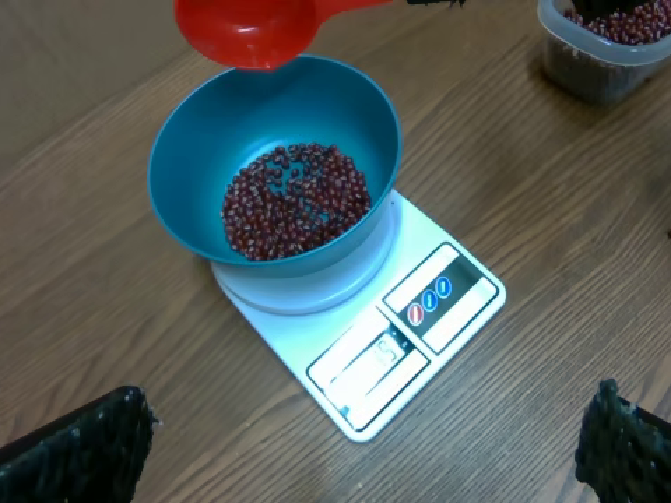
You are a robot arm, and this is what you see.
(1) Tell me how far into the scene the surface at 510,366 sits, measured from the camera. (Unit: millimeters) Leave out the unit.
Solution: 309
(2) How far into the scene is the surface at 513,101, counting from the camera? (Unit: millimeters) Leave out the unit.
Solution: 415
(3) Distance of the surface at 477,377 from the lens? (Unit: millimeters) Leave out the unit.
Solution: 310
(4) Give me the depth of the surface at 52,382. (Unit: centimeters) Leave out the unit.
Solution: 36.4
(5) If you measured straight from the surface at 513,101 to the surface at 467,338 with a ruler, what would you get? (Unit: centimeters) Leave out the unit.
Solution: 24.0
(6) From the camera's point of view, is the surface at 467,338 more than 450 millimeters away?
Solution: no
